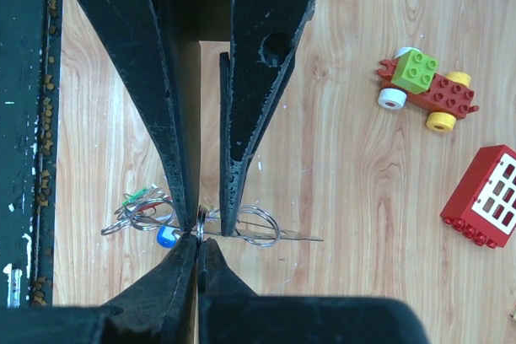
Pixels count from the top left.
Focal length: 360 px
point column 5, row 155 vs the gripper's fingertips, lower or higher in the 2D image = Higher.
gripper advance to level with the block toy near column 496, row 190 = 17.9 centimetres.
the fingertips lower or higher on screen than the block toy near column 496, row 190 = Lower.
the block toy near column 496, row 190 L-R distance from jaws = Right by 31.5 centimetres.
